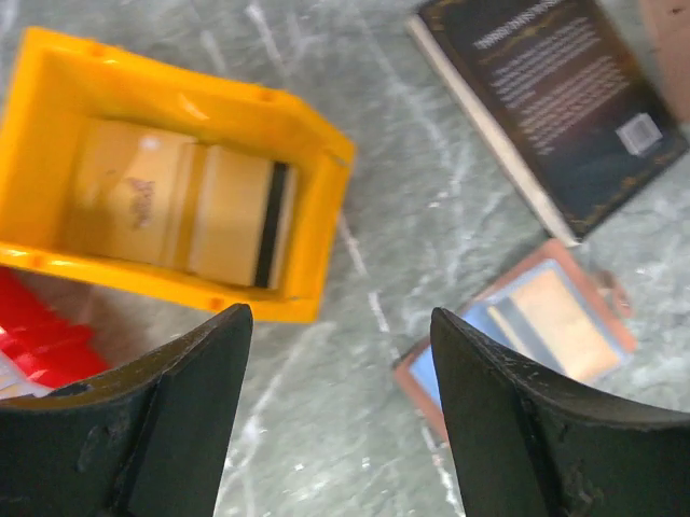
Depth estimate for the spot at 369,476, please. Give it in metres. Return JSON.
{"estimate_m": 0.299}
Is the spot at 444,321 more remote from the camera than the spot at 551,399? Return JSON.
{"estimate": true}
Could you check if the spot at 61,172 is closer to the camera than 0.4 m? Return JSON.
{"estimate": true}
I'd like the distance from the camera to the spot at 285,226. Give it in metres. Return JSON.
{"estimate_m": 0.287}
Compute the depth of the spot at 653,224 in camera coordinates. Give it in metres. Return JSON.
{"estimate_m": 0.340}
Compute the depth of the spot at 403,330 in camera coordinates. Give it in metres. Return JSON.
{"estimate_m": 0.308}
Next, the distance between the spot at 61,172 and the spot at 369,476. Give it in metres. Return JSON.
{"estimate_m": 0.283}
